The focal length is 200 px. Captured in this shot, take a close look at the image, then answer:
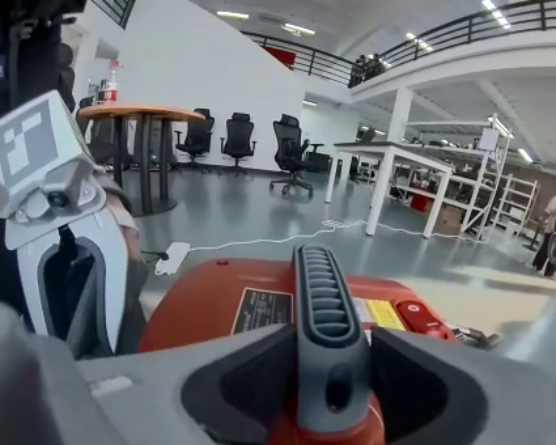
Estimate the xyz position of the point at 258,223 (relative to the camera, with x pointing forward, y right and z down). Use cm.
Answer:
(149.4, -14.6, 0.5)

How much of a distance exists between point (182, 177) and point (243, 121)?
1.538m

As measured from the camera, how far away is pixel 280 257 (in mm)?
1033

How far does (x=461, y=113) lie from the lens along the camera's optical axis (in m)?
2.953

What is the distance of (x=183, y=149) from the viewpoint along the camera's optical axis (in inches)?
139.24

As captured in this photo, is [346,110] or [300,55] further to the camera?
[346,110]

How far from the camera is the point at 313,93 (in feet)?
15.693

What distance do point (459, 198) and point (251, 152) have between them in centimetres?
365.0

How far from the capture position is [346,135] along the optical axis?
6.005 m

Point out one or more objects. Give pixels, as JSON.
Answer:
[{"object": "black ribbed handle", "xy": [323, 283]}]

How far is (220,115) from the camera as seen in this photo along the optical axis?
355.9 centimetres

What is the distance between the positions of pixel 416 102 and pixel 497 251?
12.182ft

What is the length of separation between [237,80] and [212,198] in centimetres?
273.1

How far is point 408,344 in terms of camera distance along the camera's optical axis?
0.168 ft

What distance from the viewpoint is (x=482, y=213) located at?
6.285ft

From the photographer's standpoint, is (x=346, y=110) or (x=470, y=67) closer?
(x=470, y=67)

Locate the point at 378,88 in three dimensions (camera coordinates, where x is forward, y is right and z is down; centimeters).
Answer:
(360.2, 210.8, -314.3)

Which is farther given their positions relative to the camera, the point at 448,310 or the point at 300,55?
the point at 300,55
